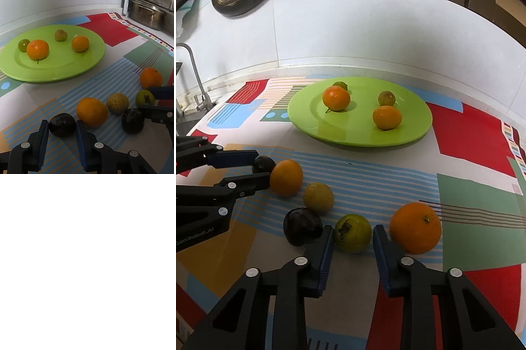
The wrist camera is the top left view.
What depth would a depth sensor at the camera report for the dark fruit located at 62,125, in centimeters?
That's 10.6 cm.

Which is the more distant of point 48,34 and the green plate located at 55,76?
The more distant is point 48,34.

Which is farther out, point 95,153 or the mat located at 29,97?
The mat located at 29,97, it's more distant.

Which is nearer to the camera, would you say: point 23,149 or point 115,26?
Point 23,149, I think.

